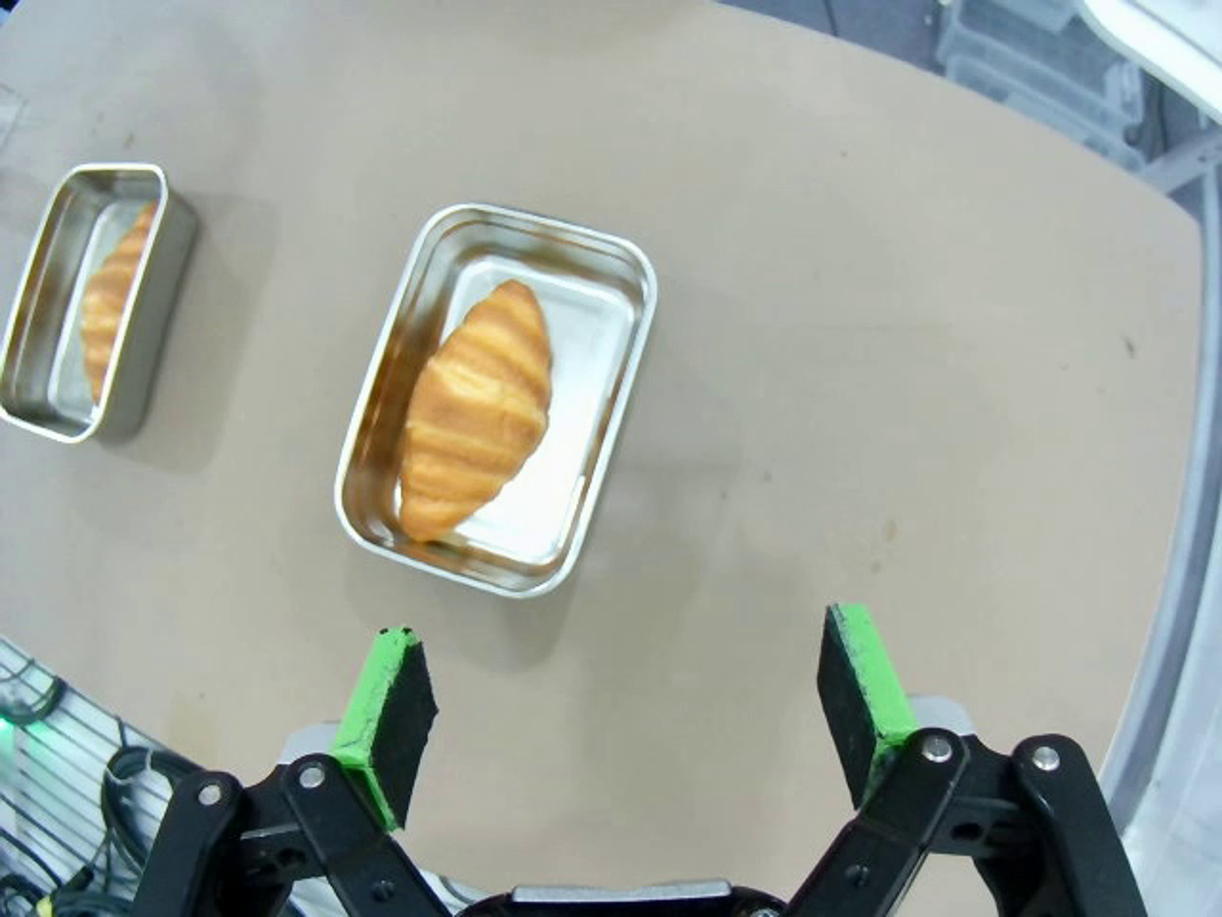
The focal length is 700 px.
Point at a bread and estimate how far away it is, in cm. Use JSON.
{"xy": [478, 411], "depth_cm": 33.7}
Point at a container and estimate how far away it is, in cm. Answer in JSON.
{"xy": [592, 277], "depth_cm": 38.2}
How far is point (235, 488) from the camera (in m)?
0.39
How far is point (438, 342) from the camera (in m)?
0.38
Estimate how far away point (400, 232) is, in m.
0.39
